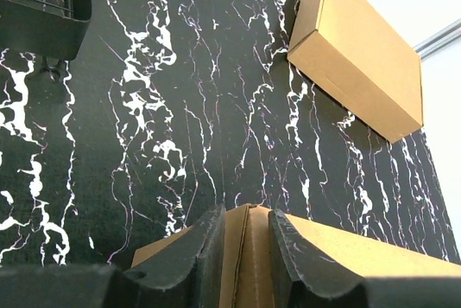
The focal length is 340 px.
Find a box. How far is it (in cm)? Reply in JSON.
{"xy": [343, 46], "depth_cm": 48.7}
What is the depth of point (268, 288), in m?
0.147
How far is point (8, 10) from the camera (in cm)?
23.0
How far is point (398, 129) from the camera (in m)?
0.574
